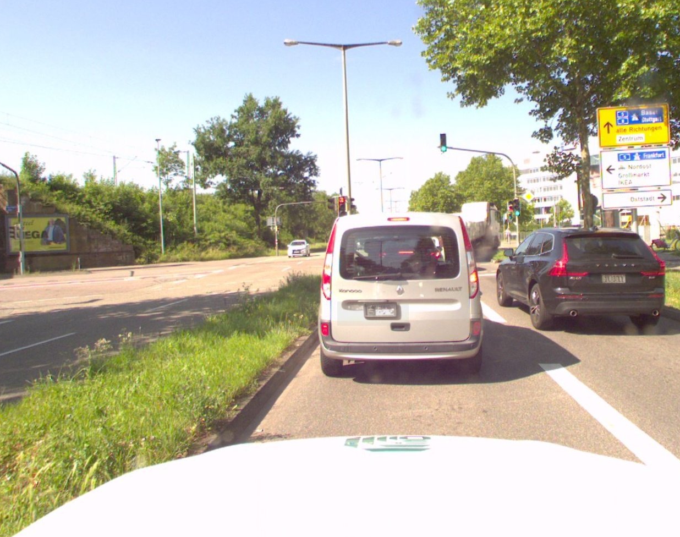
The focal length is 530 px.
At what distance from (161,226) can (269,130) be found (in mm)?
27609

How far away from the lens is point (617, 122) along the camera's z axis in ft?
47.7

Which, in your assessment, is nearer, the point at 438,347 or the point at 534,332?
the point at 438,347

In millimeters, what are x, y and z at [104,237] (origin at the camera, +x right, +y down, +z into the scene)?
(-18139, -2487, 43040)

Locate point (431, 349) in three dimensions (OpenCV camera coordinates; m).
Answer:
(0.93, 0.79, 5.37)

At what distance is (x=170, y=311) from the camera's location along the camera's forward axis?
1314 centimetres

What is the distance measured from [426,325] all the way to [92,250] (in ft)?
139

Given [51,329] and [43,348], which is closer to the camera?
[43,348]

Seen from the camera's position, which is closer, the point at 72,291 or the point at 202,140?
the point at 72,291

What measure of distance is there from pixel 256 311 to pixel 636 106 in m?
15.5

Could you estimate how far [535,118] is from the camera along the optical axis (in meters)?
18.5

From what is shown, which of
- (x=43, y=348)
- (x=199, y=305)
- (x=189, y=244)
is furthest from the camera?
(x=189, y=244)

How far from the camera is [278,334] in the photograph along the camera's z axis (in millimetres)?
6891

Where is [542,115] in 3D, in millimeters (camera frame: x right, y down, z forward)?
(7543, -5627, 18969)

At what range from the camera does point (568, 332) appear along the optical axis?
8077mm

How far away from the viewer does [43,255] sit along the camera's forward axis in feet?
135

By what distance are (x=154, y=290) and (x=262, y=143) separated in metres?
50.8

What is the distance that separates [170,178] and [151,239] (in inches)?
491

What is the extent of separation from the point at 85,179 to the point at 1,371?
151 ft

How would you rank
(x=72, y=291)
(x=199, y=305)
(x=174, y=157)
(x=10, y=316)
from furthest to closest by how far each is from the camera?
(x=174, y=157)
(x=72, y=291)
(x=10, y=316)
(x=199, y=305)

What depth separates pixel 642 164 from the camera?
47.5 feet

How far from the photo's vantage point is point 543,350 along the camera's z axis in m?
6.85

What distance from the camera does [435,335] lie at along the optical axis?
541cm
